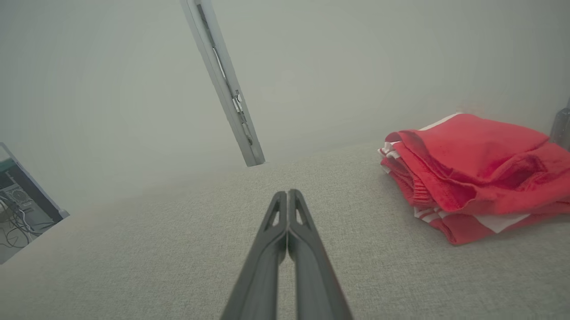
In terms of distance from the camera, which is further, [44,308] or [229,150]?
[229,150]

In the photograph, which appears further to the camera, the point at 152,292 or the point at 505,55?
the point at 505,55

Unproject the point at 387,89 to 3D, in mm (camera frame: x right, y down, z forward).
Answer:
(301, -257, 644)

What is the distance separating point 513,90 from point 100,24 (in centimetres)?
120.9

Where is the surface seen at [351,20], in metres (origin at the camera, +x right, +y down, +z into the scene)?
(0.173, -0.412, 0.571)

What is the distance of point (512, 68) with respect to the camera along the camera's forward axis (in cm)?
57.5

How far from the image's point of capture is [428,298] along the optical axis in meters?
0.169

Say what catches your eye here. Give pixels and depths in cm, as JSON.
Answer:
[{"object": "garment", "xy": [472, 168], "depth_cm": 20.6}]

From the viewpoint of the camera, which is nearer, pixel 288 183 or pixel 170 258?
pixel 170 258

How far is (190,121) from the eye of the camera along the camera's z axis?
0.743 meters

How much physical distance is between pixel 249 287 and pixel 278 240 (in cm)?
2.1

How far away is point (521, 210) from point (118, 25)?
3.080 ft

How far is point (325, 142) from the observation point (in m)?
0.747

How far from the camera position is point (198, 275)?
0.246 m

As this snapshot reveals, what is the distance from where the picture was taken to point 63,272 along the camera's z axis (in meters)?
0.323

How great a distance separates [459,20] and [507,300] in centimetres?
68.9

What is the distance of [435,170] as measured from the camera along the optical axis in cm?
22.0

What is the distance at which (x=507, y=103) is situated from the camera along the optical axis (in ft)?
2.032
